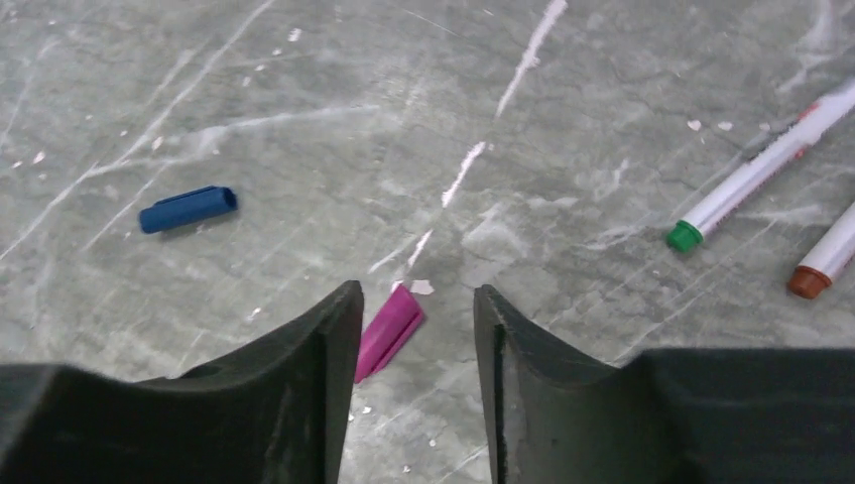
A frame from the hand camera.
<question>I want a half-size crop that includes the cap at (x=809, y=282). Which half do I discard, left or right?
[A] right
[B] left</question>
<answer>B</answer>
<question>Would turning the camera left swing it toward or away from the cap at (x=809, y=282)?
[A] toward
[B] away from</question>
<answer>B</answer>
